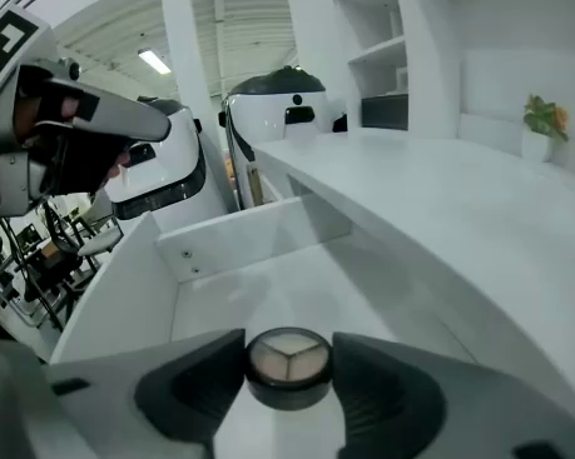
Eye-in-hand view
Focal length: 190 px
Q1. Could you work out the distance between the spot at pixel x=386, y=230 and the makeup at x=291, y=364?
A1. 8.6 cm

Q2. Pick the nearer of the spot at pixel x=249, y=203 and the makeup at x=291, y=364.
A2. The makeup at x=291, y=364

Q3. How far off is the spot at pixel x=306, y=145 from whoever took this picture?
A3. 37.1 cm

